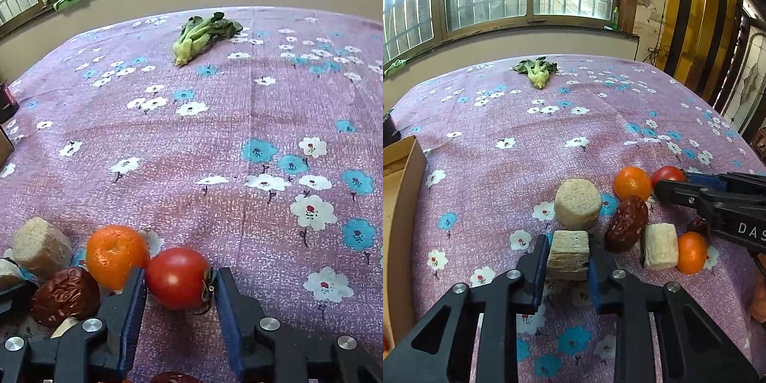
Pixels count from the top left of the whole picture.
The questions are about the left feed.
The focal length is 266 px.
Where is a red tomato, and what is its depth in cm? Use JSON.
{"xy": [177, 277], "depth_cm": 10.9}
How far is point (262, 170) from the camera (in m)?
0.17
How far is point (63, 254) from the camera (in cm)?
14.7
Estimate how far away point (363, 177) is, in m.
0.15
